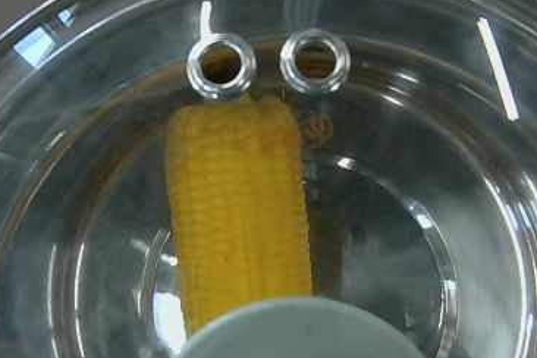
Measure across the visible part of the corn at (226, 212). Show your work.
True size ≈ 4.8 cm
Endpoints: (172, 219), (303, 203)
Size in the image = √((303 - 172)² + (219 - 203)²) = 132 px
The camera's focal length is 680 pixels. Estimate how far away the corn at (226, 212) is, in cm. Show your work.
Distance = focal length · true size / size in the image = 680 · 4.8 / 132 = 24.7 cm
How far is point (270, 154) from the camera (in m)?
0.24
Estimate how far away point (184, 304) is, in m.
0.26
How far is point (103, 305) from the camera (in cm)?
27.2
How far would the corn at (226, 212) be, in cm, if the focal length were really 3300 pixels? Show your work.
Distance = focal length · true size / size in the image = 3300 · 4.8 / 132 = 120.0 cm
